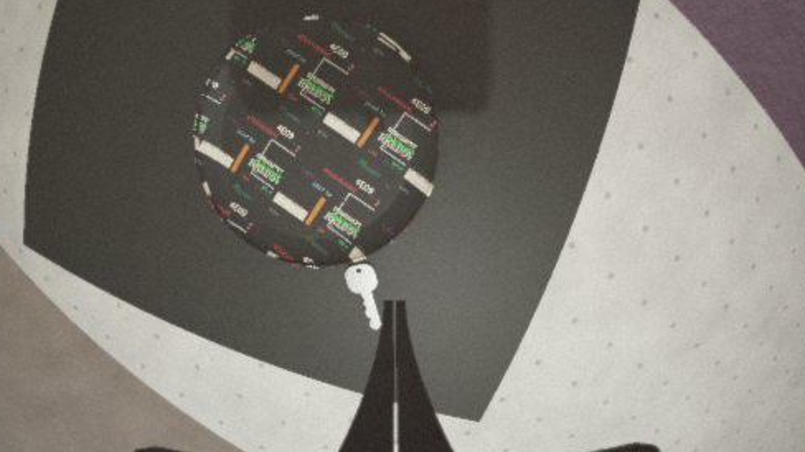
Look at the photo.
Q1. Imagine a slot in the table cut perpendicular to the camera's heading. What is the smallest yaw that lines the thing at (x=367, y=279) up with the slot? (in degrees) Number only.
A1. 76

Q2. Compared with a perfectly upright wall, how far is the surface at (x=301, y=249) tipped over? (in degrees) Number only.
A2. 65

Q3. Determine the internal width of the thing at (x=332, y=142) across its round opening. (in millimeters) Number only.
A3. 171

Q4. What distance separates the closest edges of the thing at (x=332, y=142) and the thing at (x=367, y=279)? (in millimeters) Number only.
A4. 10

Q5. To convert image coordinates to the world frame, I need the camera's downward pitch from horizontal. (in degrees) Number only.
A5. 75

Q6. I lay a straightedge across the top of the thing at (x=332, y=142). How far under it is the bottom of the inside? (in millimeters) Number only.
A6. 10

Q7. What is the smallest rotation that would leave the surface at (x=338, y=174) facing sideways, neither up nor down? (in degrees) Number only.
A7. 90

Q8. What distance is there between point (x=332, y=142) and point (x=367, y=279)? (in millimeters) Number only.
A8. 101

